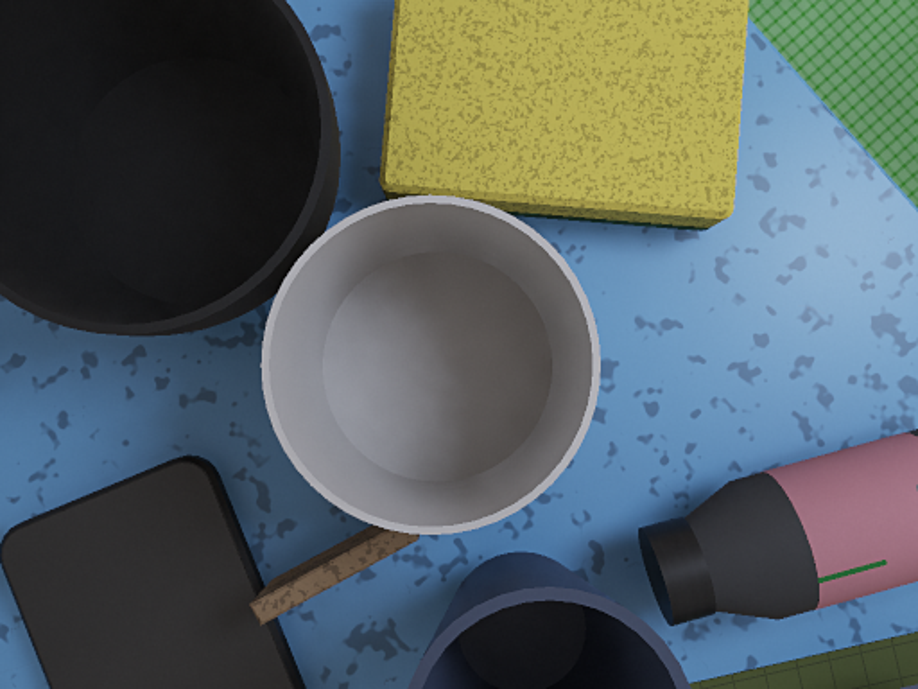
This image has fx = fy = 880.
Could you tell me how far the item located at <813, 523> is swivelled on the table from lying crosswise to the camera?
approx. 15 degrees

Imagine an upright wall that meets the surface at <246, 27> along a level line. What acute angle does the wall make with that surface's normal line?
approx. 78 degrees

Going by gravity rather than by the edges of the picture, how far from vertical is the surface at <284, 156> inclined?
approx. 90 degrees

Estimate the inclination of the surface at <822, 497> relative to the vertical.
approx. 51 degrees

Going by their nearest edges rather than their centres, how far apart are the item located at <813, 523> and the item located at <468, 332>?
approx. 4 centimetres

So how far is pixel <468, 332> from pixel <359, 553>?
approx. 8 centimetres

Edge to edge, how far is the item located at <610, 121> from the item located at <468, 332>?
approx. 1 centimetre

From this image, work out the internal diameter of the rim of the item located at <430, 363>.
approx. 8 centimetres

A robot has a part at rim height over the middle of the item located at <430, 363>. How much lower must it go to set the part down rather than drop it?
approx. 7 centimetres

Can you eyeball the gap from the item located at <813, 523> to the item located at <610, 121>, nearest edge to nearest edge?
approx. 8 centimetres

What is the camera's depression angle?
approx. 88 degrees

